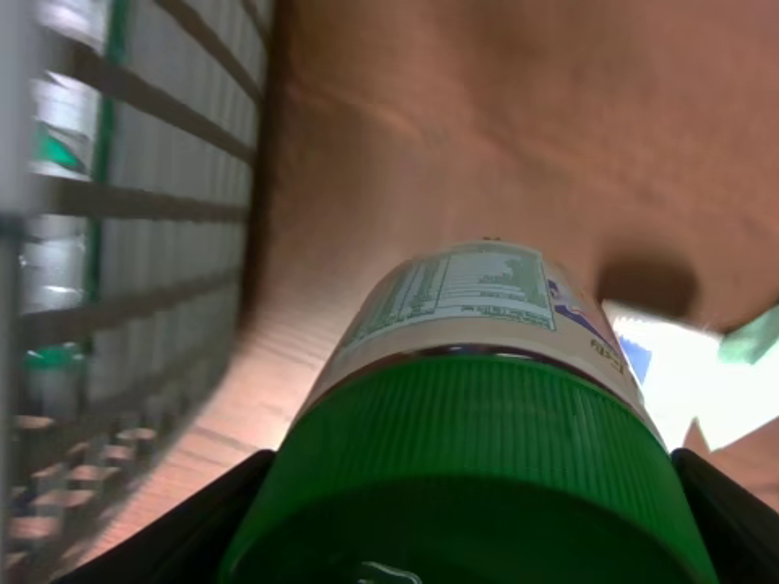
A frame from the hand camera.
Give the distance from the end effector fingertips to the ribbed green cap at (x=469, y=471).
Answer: Measured from the fingertips, the ribbed green cap at (x=469, y=471) is 3.8 cm away.
